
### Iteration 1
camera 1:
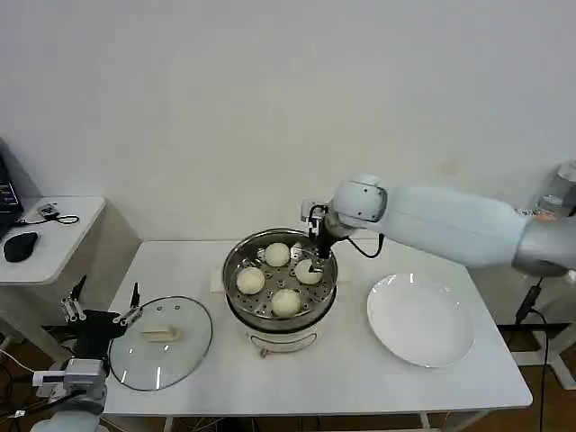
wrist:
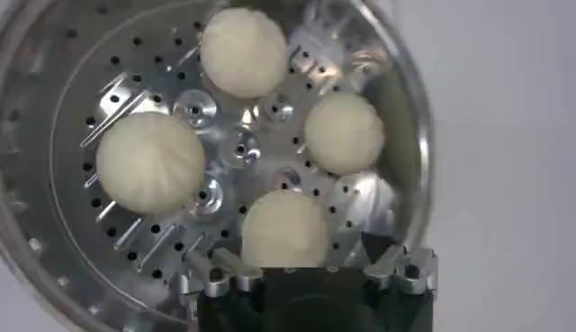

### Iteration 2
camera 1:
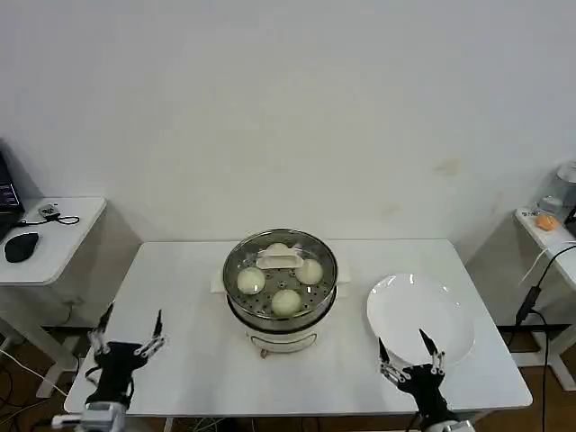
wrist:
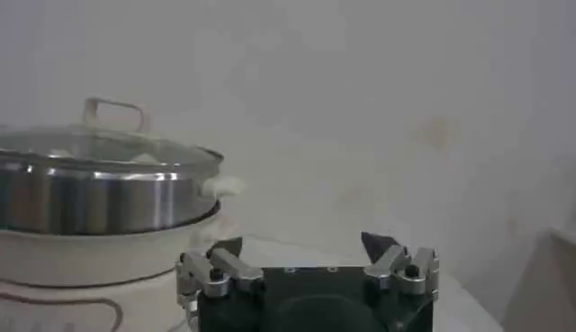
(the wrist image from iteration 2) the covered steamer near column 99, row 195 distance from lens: 27.8 centimeters
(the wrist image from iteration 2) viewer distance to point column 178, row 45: 70.3 centimeters
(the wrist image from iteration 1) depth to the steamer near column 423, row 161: 23.7 centimeters
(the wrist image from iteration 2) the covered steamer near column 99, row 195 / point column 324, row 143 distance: 48.8 centimeters
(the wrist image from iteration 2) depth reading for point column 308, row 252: 68.7 centimeters
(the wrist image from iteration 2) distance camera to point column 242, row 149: 70.9 centimeters
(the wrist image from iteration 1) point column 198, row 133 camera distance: 24.8 centimeters
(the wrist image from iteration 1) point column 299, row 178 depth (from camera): 27.0 centimeters
